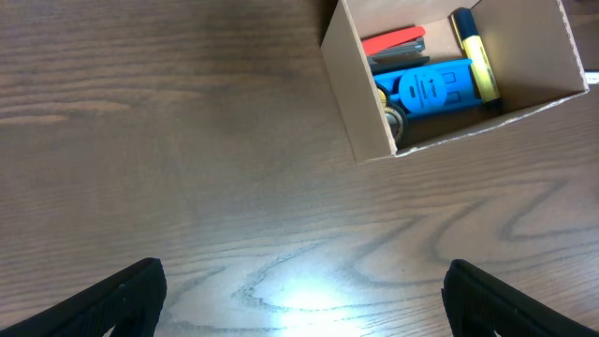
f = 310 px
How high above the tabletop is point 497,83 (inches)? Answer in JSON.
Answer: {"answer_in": 0.8}
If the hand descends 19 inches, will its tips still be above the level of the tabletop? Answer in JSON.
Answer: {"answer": false}
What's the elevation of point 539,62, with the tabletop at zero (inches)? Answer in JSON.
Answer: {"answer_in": 3.1}
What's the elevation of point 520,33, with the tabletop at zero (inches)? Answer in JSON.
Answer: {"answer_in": 2.7}
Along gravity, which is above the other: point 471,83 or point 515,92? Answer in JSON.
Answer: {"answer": "point 515,92"}
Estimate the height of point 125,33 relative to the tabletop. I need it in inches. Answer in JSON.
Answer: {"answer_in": 0.0}
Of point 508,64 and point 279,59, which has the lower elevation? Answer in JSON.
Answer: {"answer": "point 279,59"}
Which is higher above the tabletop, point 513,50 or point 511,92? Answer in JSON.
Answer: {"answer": "point 513,50"}
